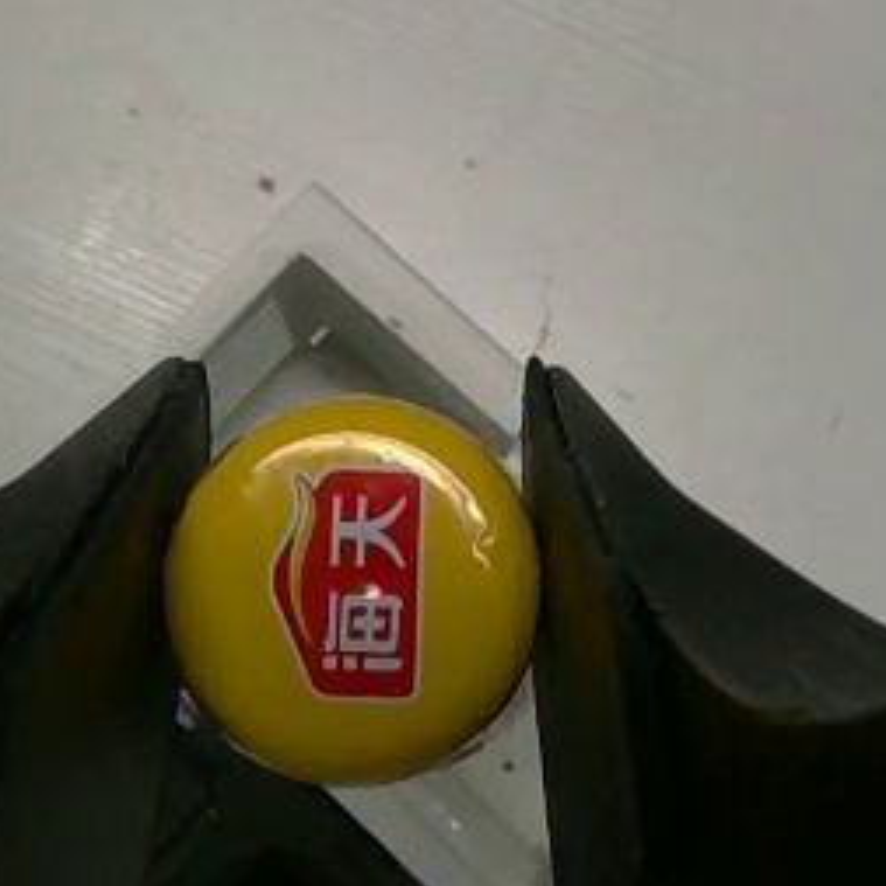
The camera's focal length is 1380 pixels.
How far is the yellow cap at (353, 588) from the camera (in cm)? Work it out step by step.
True size: about 3.2 cm
Endpoints: (353, 397), (353, 779)
Size in the image = 779 - 397 = 382 px
Distance from the camera = focal length * true size / size in the image = 1380 * 3.2 / 382 = 11.6 cm
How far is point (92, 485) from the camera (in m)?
0.103
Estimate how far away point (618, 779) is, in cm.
7.6
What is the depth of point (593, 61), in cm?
50.8
